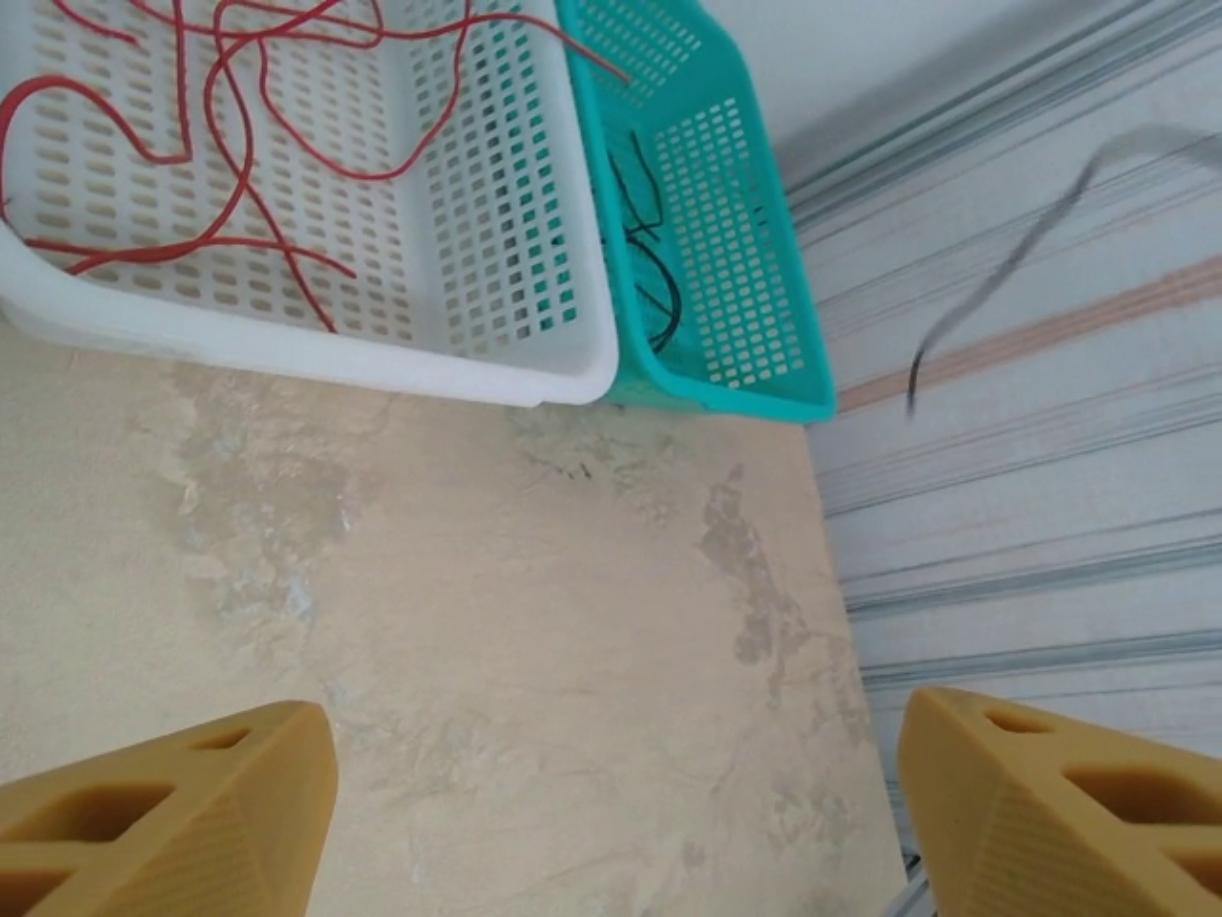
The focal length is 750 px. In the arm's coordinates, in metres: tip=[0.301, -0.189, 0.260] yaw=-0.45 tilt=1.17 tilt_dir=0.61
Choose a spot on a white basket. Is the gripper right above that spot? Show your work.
White basket: at (478, 300)
Spot straight below the gripper: (27, 788)
Offset right in the image ≈ 0.122 m
Offset up in the image ≈ 0.247 m
Image right, in the arm's axes = (cos(yaw), sin(yaw)) = (cos(-0.45), sin(-0.45)) = (0.900, -0.435)
Image up, in the arm's axes = (-sin(yaw), cos(yaw)) = (0.435, 0.900)
Move = offset right × image right + offset up × image up = 0.122 × (0.900, -0.435) + 0.247 × (0.435, 0.900) = (0.217, 0.169) m
Goal = tip + move = (0.301, -0.189) + (0.217, 0.169) = (0.518, -0.020) m
Distance to move = √(0.217² + 0.169²) = 0.275 m
Lined up (within 0.02 m)? 0.275 ≥ 0.02, so no
